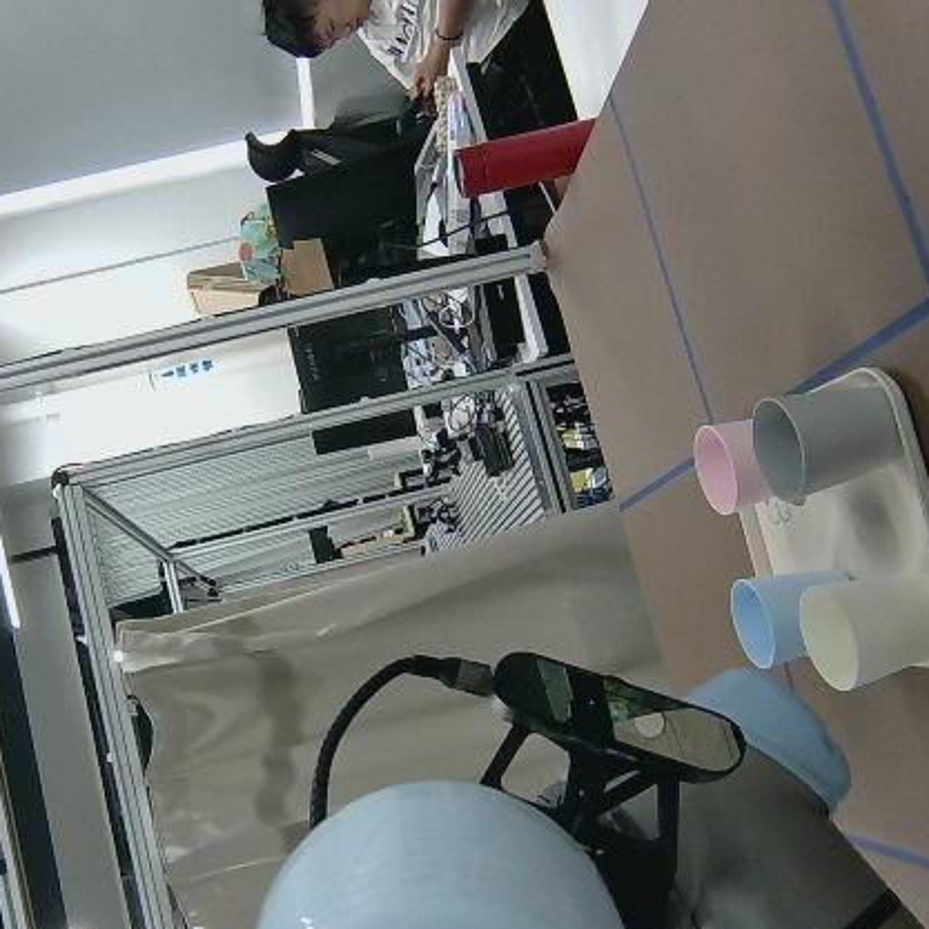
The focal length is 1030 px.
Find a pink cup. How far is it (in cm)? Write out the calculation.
Position in the image: (731, 480)
Endpoints: (718, 424), (739, 509)
Apparent size = √((739 − 718)² + (509 − 424)²) = 88 px
Actual size ≈ 7.0 cm
Distance = focal length × actual size / apparent size = 1030 × 7.0 / 88 = 81.9 cm
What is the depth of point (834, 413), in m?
0.709
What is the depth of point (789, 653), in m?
0.816
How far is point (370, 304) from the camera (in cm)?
146.7
